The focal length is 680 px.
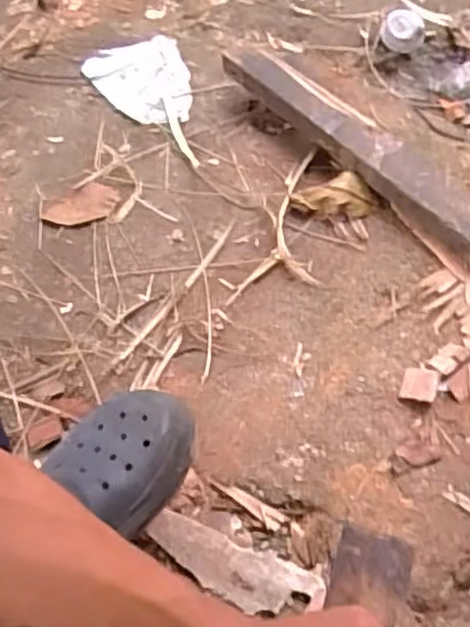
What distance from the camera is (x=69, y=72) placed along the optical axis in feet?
3.655

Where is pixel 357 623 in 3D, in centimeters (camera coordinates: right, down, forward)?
(7.7, 19.4, 44.1)

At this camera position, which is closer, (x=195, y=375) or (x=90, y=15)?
(x=195, y=375)

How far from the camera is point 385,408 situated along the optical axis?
31.31 inches

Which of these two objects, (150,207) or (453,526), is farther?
(150,207)

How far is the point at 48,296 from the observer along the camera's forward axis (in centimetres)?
91.7

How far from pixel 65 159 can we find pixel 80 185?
6.9 cm

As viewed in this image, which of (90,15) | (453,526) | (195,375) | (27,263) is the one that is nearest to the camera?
(453,526)

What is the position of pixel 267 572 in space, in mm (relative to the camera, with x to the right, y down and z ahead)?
(33, 266, 723)

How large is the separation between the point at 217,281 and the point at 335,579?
43.1 centimetres

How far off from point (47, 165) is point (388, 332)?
0.567 m

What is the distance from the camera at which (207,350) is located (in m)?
0.845

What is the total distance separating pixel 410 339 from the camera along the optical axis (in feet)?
2.739

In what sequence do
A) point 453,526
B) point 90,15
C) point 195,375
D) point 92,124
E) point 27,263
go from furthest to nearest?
1. point 90,15
2. point 92,124
3. point 27,263
4. point 195,375
5. point 453,526

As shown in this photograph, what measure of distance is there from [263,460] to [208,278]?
0.823 ft

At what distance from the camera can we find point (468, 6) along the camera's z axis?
1149 millimetres

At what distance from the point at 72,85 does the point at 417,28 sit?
566 mm

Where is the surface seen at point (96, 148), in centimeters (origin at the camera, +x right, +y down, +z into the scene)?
(-21.4, -25.6, 103.8)

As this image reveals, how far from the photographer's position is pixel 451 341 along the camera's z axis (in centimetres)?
82.3

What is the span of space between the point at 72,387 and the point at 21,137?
0.442 metres

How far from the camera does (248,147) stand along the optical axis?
3.335 ft

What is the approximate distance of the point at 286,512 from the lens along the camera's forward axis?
2.472 feet
